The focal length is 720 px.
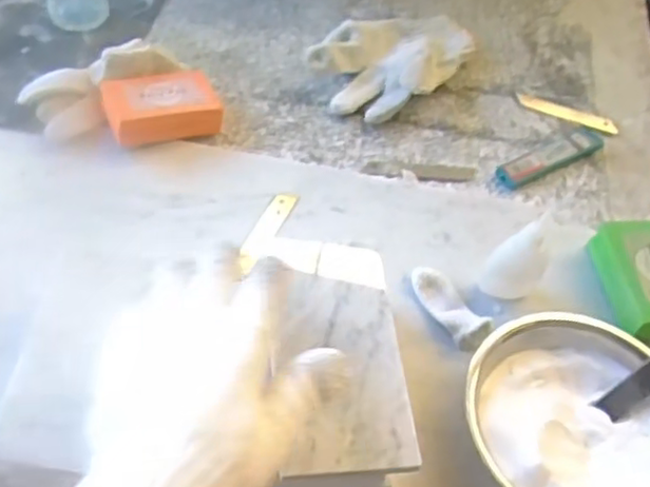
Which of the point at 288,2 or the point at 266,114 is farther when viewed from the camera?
the point at 288,2

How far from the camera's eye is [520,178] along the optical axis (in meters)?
0.64

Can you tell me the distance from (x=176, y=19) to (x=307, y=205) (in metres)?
0.28

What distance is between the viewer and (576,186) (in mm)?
646

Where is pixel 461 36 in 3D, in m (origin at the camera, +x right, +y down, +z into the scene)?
(0.138, -0.210, 0.726)

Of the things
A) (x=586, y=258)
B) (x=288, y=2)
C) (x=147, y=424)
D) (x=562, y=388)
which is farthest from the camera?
(x=288, y=2)

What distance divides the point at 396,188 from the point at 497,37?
0.25 meters

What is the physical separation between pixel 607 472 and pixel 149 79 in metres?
0.47

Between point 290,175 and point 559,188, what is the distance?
0.789 feet

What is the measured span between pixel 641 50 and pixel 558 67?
3.91 inches

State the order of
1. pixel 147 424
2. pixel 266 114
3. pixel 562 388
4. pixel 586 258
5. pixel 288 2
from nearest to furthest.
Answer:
pixel 147 424
pixel 562 388
pixel 586 258
pixel 266 114
pixel 288 2

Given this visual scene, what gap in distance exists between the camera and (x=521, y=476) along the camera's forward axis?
17.29 inches

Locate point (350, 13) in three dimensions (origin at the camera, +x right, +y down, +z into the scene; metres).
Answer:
(0.027, -0.246, 0.763)

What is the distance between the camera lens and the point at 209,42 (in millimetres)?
716

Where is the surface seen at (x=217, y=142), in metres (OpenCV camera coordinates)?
(-0.096, -0.090, 0.638)

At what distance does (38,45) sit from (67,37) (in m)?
0.03

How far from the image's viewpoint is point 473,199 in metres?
0.61

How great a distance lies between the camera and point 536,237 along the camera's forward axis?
0.50 meters

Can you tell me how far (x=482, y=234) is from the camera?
59.4 cm

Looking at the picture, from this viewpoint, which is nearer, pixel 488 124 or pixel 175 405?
pixel 175 405

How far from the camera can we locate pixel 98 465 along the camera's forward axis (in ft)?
1.02

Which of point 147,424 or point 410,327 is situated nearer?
point 147,424

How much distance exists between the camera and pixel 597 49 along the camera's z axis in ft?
2.49
